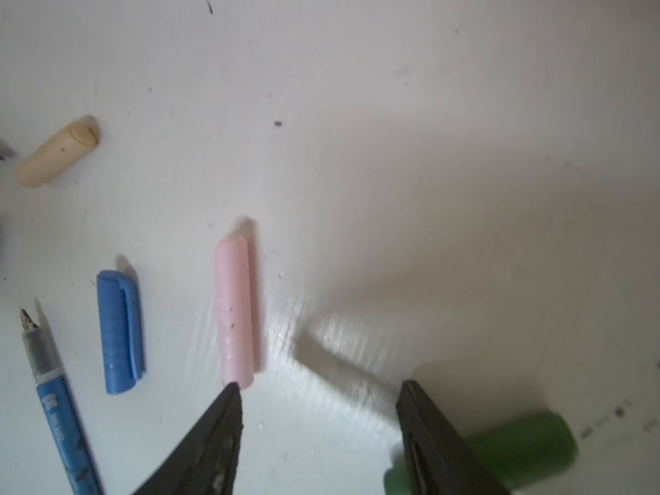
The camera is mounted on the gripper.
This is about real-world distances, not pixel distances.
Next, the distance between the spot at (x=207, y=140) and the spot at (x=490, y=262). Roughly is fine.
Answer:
11 cm
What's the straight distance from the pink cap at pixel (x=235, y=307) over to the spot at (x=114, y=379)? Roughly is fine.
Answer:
9 cm
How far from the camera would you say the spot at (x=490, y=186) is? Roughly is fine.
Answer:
8 cm
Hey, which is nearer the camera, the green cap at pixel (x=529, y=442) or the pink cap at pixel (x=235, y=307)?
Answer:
The green cap
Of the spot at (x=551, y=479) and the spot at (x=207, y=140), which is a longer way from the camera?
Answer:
The spot at (x=207, y=140)
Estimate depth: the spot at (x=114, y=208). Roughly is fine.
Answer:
14 cm
